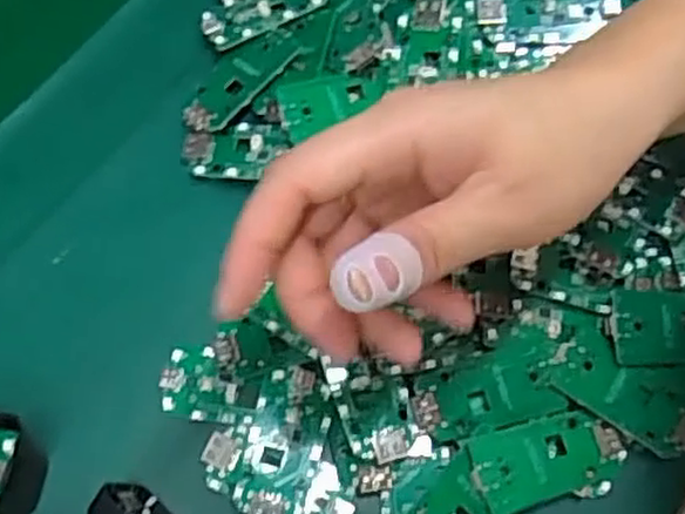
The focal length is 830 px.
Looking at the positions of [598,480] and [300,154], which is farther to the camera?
[598,480]

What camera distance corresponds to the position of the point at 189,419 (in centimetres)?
34.6

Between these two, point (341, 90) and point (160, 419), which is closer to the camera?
point (160, 419)

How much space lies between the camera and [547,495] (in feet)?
1.095

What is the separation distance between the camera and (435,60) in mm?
382

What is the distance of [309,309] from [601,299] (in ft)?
0.519

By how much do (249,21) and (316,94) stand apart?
0.055 metres

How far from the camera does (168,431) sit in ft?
1.127

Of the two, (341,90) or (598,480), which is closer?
(598,480)

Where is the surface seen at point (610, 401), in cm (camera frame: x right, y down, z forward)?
(11.2, 6.1, 34.9)

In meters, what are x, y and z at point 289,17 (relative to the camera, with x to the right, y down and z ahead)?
(-0.026, -0.117, 0.407)

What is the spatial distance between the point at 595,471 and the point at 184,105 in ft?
0.818

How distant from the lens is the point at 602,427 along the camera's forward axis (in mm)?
347

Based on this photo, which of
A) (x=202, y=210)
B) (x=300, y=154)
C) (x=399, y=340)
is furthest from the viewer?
(x=202, y=210)

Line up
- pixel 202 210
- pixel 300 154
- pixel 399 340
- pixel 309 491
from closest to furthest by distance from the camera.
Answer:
1. pixel 300 154
2. pixel 399 340
3. pixel 309 491
4. pixel 202 210

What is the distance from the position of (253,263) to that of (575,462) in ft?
0.583

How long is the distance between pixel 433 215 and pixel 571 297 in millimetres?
150

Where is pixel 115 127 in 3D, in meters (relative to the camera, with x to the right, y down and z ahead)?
(-0.108, -0.062, 0.391)

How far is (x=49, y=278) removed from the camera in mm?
364

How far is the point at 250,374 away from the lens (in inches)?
13.79

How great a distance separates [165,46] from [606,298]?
0.783ft

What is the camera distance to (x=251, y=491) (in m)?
0.330

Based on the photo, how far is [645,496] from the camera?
34.3 cm
